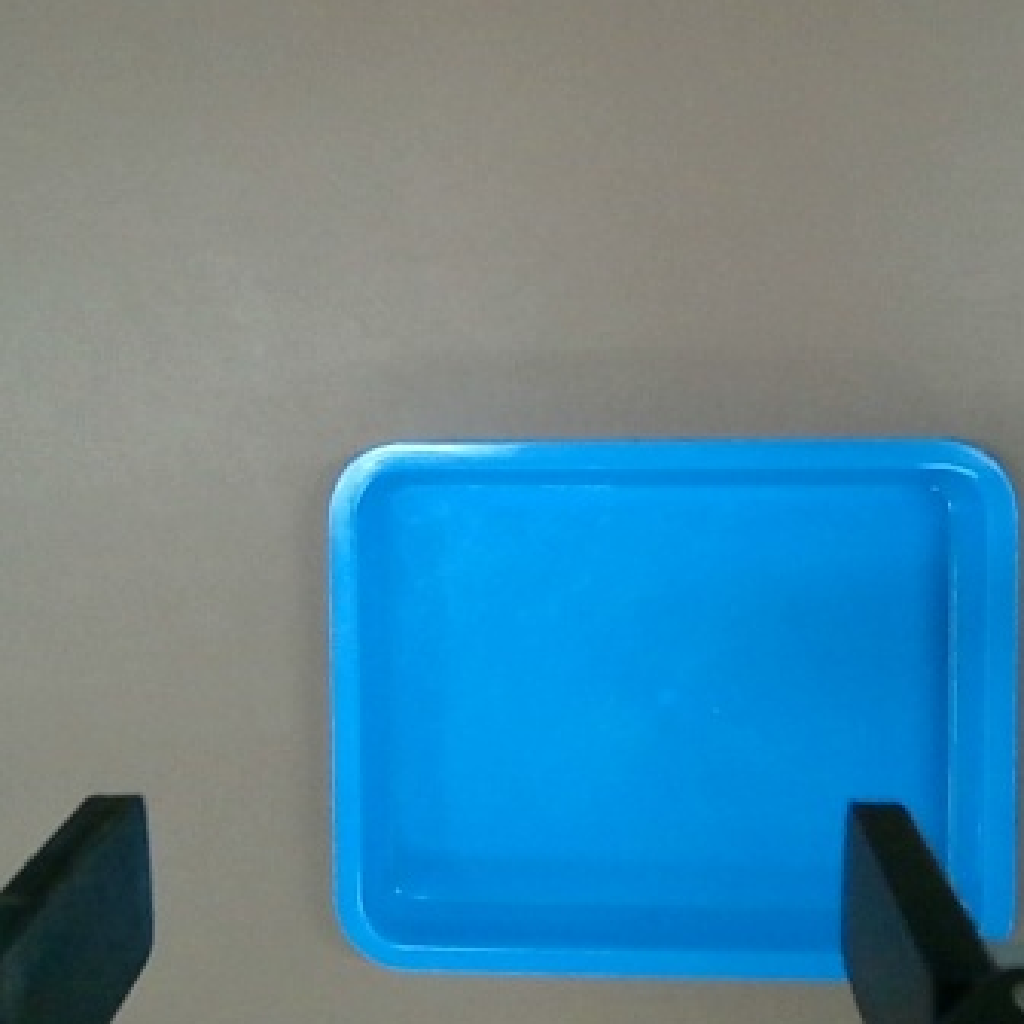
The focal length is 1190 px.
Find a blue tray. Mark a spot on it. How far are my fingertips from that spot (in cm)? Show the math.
Where the fingertips would meet: pixel (496, 868), depth: about 16.4 cm
Blue tray: pixel (626, 665), depth: about 60.5 cm
Ahead = object depth - fingertip depth = 60.5 - 16.4 = 44.1 cm
Right of the fingertips: about 3.9 cm
Down from the fingertips: about 6.3 cm
Total distance = sqrt(ahead^2 + right^2 + down^2) = sqrt(44.1^2 + 3.9^2 + 6.3^2) = 44.7 cm
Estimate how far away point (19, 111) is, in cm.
61.5
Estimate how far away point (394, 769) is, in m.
0.610
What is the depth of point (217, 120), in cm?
61.0
